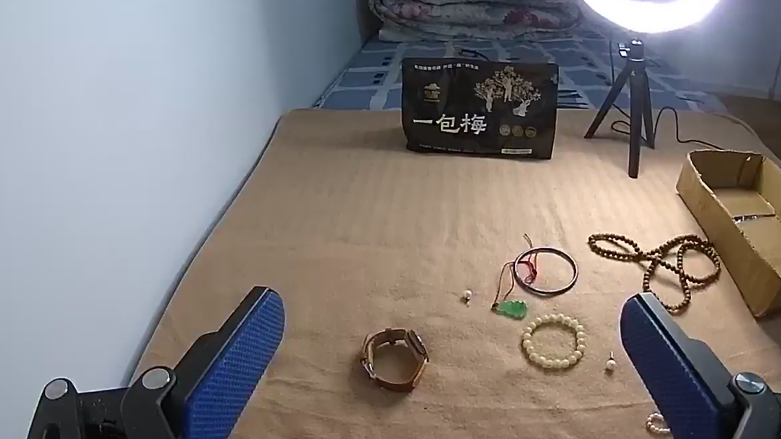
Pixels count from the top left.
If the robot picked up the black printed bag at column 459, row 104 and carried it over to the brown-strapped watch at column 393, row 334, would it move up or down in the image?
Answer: down
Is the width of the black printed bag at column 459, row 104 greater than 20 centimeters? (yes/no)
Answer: no
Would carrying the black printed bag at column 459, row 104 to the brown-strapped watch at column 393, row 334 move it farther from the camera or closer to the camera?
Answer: closer
